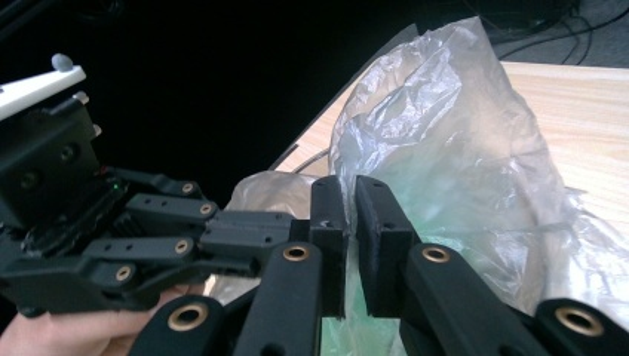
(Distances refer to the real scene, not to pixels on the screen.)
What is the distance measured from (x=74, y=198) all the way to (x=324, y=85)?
1.167 metres

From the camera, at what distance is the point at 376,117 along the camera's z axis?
17.8cm

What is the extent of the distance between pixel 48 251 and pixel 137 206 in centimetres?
3.7

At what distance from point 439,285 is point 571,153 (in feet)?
1.078

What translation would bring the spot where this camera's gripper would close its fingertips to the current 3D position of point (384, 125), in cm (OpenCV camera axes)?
(3.0, -3.5, 6.4)

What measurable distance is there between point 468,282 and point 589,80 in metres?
0.405

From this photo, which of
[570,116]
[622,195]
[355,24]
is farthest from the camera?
[355,24]

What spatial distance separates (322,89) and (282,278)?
4.083 feet

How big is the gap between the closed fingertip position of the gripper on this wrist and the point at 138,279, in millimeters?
83

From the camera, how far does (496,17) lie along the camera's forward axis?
147.2 centimetres

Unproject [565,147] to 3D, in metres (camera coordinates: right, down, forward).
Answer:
(0.243, -0.029, 0.309)

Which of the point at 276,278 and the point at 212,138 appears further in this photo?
the point at 212,138

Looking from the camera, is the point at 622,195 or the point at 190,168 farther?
the point at 190,168

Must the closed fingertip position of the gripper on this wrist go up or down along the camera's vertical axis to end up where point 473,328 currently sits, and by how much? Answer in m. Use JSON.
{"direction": "down", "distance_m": 0.017}

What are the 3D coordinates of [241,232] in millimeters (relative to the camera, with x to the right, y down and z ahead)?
(-29, 21, 127)

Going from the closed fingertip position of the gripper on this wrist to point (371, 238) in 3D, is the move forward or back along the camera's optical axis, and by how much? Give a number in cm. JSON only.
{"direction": "back", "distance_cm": 3.1}

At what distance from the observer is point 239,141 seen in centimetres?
109.9

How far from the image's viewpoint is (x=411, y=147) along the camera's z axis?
0.174m

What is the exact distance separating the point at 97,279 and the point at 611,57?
1.710 metres

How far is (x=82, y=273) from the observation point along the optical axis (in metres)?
0.121

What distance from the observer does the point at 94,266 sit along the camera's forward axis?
12.5 centimetres

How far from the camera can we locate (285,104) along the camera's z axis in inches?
46.00

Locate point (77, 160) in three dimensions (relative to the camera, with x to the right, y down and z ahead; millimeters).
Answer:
(-116, -8, 157)

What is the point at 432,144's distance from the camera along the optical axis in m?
0.178

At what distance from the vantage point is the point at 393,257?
0.078 metres

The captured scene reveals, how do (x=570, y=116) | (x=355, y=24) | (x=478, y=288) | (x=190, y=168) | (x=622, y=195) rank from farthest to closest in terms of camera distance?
1. (x=355, y=24)
2. (x=190, y=168)
3. (x=570, y=116)
4. (x=622, y=195)
5. (x=478, y=288)

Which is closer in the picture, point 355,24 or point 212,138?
point 212,138
